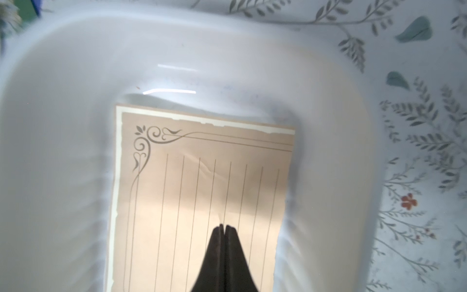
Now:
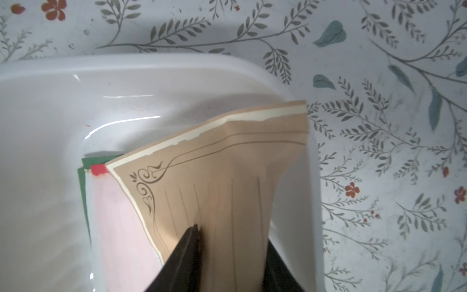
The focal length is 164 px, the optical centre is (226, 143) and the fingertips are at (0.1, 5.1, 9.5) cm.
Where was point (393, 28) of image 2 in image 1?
out of view
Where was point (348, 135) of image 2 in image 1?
[414, 142]
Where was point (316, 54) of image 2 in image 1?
[395, 49]
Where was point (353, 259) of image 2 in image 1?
[397, 275]
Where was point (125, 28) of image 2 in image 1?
out of view
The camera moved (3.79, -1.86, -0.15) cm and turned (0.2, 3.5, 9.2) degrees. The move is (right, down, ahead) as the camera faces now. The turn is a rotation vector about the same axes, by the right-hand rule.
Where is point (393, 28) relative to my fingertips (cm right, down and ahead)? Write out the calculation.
Match in image 1: out of view, so can't triangulate
Estimated depth ≈ 15.2 cm
Right of the camera ≈ 15.6 cm
Down from the camera ≈ -10.0 cm
From the fingertips = (right, down, depth) - fingertips = (15.6, -10.0, 15.2) - (0.1, 5.1, 9.5) = (15.5, -15.1, 5.7) cm
Between the fingers? no
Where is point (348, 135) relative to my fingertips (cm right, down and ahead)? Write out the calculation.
Match in image 1: (414, 142)
Lens distortion: small
With the camera's turn undone = (414, 142) rotated by (-0.2, -3.5, -9.2) degrees = (390, 115)
Disparity in x = 390 - 348 = 42 px
Pixels from centre = 390 - 226 = 164 px
Depth = (focal length * move right - pixels from centre * move ahead) / disparity = (164 * 3.79 - 164 * (-0.15)) / 42 = (621.56 - (-24.6)) / 42 = 646.16 / 42 = 15.4 cm
Right of the camera = (x - centre x) * depth / focal length = (348 - 226) * 15.4 / 164 = 11.5 cm
Down from the camera = (y - centre y) * depth / focal length = (135 - 143) * 15.4 / 164 = -0.8 cm
From the fingertips = (right, down, depth) - fingertips = (11.5, -0.8, 15.4) - (0.1, 5.1, 9.5) = (11.4, -5.9, 5.9) cm
Between the fingers? no
